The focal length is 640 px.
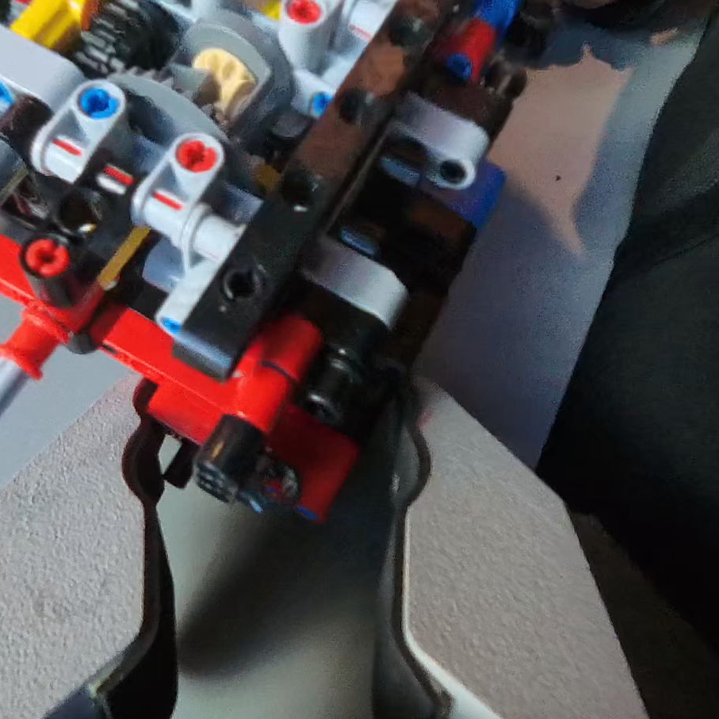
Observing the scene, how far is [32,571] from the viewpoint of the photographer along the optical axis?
74 millimetres

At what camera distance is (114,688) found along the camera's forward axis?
0.201 ft

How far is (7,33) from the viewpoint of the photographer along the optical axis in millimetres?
96

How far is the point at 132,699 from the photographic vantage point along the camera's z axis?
6.4 centimetres

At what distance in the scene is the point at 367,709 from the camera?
0.452 ft

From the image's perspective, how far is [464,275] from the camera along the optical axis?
0.629ft

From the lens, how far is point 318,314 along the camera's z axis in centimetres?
9.6

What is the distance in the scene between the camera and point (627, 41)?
9.88 inches

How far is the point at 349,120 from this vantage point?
0.10m
